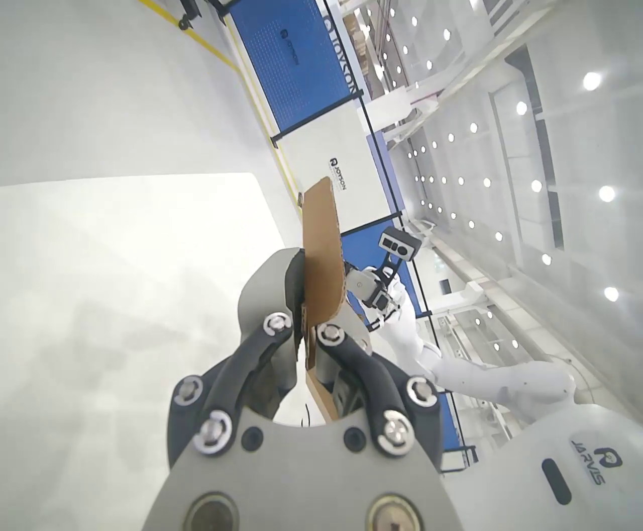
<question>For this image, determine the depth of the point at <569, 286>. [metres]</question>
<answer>The depth is 3.79 m.</answer>
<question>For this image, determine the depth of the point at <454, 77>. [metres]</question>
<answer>The depth is 4.25 m.</answer>
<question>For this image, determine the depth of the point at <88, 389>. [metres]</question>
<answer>The depth is 0.21 m.</answer>
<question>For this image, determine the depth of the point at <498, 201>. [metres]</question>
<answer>The depth is 4.85 m.</answer>
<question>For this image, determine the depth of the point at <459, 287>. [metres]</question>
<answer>The depth is 6.14 m.</answer>
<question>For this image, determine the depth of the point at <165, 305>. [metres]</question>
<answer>The depth is 0.32 m.</answer>
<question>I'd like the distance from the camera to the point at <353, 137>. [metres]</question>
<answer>Roughly 2.78 m from the viewpoint.</answer>
